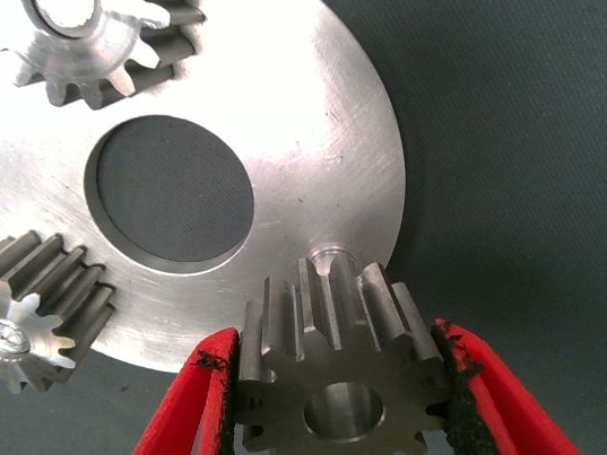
what's the real distance the point at <452, 228> to the point at <8, 360>
[A] 29mm
[B] 62mm
[C] 137mm
[D] 299mm
C
Report the depth value at the point at <452, 93>.
[A] 69mm
[B] 115mm
B
what is distance between the point at <29, 169> and the point at <452, 93>
[A] 60mm
[B] 120mm
B
How far away from the viewer does the point at <29, 169> sit?
[A] 123mm
[B] 58mm
A
The point at <215, 226> — depth?
[A] 277mm
[B] 67mm
[C] 562mm
[D] 136mm
D
What's the camera's distance to the point at <17, 147>?
[A] 58mm
[B] 120mm
B
Report the depth value at the point at <461, 121>.
[A] 118mm
[B] 80mm
A
